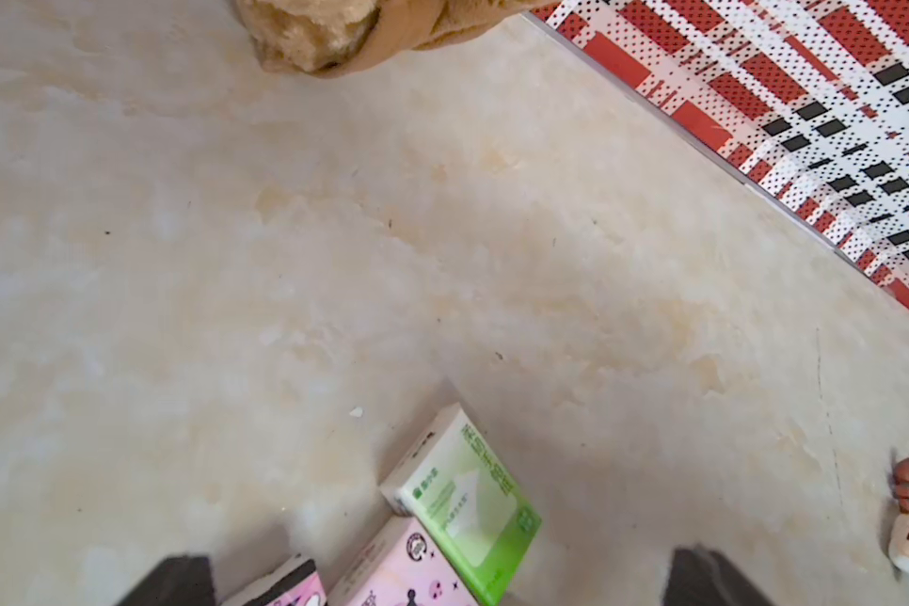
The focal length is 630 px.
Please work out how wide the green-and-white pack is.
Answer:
50 millimetres
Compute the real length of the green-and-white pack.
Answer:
77 millimetres
